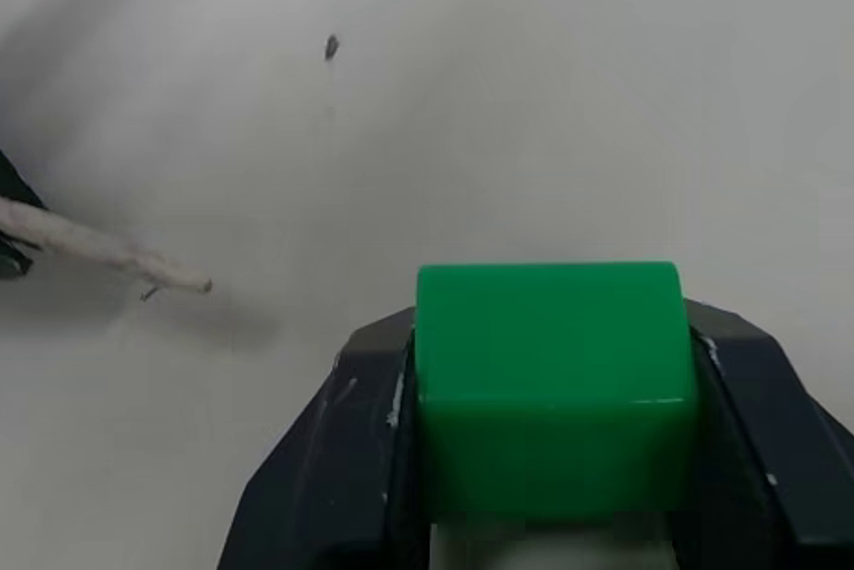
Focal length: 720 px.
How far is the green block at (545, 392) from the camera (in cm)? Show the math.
Actual span ≈ 2.7 cm
Edge pixels: (420, 394), (695, 390)
Apparent span = sqrt((695 - 420)^2 + (394 - 390)^2) = 275 px
Depth = focal length * actual span / apparent span = 720 * 2.7 / 275 = 7.1 cm
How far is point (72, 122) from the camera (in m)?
0.160
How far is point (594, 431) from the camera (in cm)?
7.2
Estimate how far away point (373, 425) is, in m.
0.064
